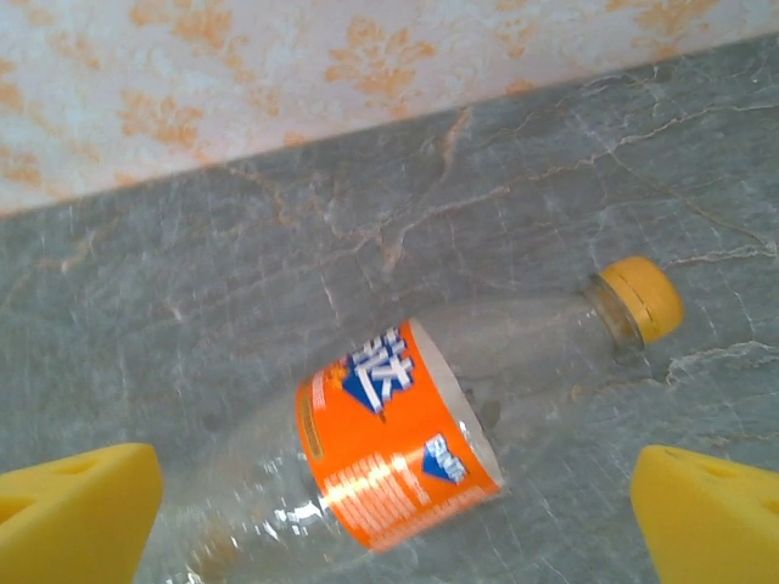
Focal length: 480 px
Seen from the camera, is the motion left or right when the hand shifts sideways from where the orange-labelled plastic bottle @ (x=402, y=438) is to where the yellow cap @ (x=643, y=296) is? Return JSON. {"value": "right"}
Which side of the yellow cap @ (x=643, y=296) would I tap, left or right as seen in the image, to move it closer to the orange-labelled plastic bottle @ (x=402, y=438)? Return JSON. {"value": "right"}
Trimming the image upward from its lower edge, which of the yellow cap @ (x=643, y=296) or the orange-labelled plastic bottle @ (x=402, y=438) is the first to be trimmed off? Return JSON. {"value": "the orange-labelled plastic bottle"}
